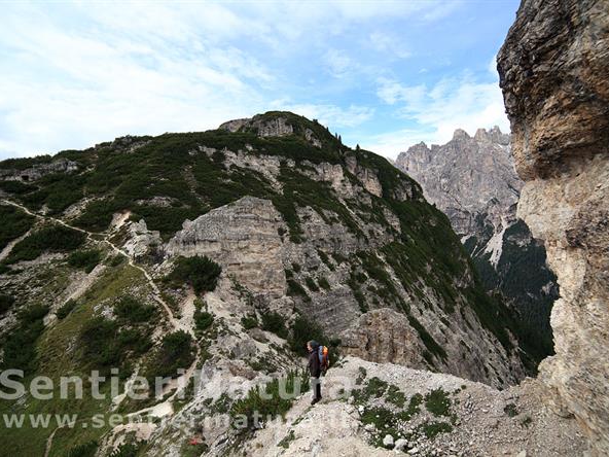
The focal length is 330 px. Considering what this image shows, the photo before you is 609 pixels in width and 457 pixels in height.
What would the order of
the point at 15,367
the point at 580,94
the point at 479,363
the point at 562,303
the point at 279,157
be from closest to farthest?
the point at 580,94
the point at 562,303
the point at 15,367
the point at 479,363
the point at 279,157

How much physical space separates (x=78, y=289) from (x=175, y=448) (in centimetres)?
2351

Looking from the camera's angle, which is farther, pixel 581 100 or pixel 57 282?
pixel 57 282

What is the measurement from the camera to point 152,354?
918 inches

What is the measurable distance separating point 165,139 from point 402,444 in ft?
262

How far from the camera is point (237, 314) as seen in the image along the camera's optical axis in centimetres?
2908

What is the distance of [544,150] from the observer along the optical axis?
35.5ft

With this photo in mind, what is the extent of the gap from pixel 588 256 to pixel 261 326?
1015 inches

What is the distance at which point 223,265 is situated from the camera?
33.8 metres

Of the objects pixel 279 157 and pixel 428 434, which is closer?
pixel 428 434

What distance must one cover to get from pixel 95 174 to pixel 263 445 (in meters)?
58.9

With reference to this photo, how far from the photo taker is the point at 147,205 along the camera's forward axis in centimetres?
4546

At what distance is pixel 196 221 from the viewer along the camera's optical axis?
35180 mm

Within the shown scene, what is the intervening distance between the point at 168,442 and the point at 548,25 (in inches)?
838

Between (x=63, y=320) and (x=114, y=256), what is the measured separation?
8.87m

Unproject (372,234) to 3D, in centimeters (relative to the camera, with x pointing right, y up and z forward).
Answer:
(1522, -126, 7263)

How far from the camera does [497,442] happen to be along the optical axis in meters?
11.2

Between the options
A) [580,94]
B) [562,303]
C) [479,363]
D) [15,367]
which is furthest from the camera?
[479,363]

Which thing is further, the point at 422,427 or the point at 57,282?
the point at 57,282

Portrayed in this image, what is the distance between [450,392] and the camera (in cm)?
1399

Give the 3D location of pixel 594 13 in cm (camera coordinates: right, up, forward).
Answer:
(696, 515, 778)

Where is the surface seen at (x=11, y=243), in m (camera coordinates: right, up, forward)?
(-33.77, -1.72, 38.21)

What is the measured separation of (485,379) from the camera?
55118 millimetres
